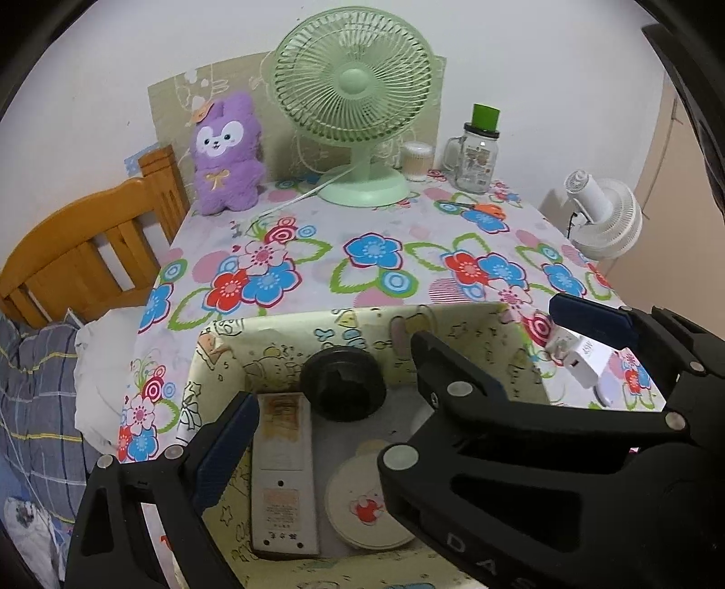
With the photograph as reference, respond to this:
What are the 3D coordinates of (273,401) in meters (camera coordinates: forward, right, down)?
(0.194, -0.069, 0.064)

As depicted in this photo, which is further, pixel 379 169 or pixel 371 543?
pixel 379 169

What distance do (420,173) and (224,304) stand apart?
45.3cm

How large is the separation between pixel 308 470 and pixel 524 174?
2.837ft

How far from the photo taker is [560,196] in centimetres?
72.0

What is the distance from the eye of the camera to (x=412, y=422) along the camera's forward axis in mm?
205

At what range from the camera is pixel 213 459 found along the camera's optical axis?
0.07 meters

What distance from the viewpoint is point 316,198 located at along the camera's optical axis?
18.05 inches

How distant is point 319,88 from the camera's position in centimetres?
25.6

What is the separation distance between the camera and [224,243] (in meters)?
0.37

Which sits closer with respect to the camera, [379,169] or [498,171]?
[379,169]

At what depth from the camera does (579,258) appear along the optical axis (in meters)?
0.39

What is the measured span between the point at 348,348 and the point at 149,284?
673 millimetres

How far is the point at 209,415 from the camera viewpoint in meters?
0.13

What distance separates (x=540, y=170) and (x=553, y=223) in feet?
0.83

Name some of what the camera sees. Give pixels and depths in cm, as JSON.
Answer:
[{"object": "round black disc", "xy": [342, 381], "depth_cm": 17.0}, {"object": "long white remote", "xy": [283, 476], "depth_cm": 15.9}]

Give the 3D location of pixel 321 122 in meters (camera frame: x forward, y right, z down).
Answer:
(0.300, -0.059, -0.257)

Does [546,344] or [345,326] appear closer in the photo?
[345,326]
